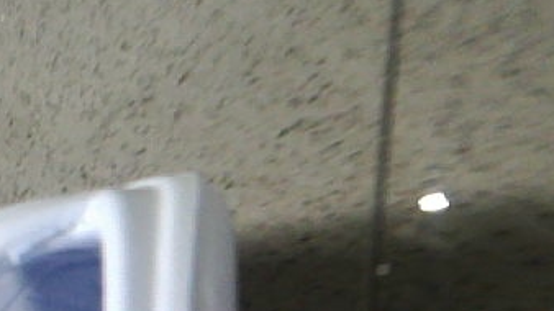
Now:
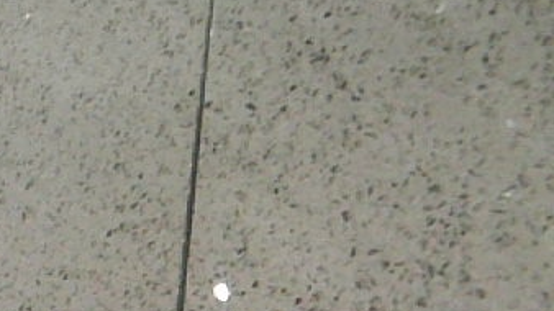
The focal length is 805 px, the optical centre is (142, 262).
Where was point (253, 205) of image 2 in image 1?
[476, 93]
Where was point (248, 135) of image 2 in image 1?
[466, 4]
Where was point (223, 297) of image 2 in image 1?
[438, 209]
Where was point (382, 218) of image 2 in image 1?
out of view
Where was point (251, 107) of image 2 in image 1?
out of view
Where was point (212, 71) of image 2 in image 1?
out of view
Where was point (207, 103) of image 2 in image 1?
out of view
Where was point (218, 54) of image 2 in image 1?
out of view
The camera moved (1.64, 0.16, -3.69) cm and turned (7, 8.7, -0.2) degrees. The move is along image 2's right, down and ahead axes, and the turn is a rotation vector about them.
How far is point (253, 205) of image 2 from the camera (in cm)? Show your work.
Same point in image 1: (476, 93)
Lens distortion: small
With the camera's turn undone = (476, 93) rotated by (-7, -8.7, 0.2) degrees = (336, 200)
Parallax in x = 336 - 253 = 83 px
Pixels from centre = 336 - 142 = 194 px
Depth = (focal length * move right - pixels from centre * move ahead) / parallax = (805 * 1.64 - 194 * (-3.69)) / 83 = (1320.2 - (-715.86)) / 83 = 2036.06 / 83 = 24.5 cm
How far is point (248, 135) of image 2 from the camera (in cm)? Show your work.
Same point in image 1: (466, 4)
Lens distortion: small
With the camera's turn undone = (466, 4) rotated by (-7, -8.7, 0.2) degrees = (324, 119)
Parallax in x = 324 - 248 = 76 px
Pixels from centre = 324 - 142 = 182 px
Depth = (focal length * move right - pixels from centre * move ahead) / parallax = (805 * 1.64 - 182 * (-3.69)) / 76 = (1320.2 - (-671.58)) / 76 = 1991.78 / 76 = 26.2 cm
